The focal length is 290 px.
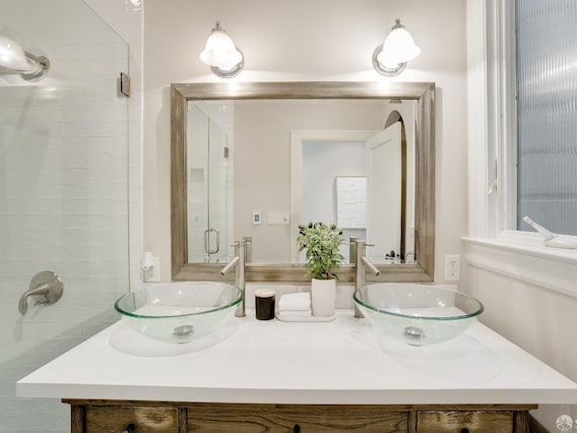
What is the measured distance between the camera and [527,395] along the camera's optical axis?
686 mm

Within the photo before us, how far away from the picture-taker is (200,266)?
1.31 metres

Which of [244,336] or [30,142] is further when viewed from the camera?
[30,142]

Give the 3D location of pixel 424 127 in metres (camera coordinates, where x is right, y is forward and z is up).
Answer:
(0.60, 1.25, 0.39)

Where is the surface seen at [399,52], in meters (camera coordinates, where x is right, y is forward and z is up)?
(0.45, 1.15, 0.66)

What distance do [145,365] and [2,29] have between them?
1256 mm

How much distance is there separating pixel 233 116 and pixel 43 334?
1183 millimetres

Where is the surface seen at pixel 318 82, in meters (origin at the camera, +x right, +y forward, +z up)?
(0.13, 1.27, 0.59)

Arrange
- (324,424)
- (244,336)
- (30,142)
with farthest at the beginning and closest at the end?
(30,142), (244,336), (324,424)

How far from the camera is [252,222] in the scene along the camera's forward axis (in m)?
1.30

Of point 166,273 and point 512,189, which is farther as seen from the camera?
point 166,273

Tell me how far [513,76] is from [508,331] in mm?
981

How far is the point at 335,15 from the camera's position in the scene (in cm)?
127

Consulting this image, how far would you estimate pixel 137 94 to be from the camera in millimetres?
1320

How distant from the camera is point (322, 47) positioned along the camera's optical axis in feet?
4.19

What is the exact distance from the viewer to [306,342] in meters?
0.97

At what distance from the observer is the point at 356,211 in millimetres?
1259

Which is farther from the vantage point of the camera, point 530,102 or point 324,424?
point 530,102

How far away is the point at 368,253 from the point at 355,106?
0.66 meters

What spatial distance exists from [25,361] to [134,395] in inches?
31.0

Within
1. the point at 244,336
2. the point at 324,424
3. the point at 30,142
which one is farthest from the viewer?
the point at 30,142

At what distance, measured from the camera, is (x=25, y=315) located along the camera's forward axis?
1.17m

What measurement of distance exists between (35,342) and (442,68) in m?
2.04
